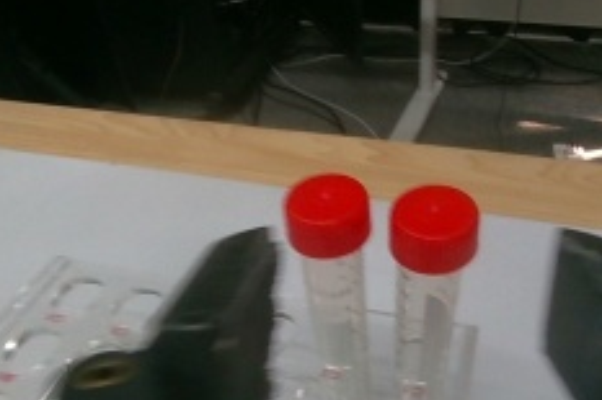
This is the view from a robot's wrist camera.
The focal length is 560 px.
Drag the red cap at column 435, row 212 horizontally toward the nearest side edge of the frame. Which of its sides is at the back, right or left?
Left
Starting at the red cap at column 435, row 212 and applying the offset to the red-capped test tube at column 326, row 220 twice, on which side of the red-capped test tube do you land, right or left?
Left
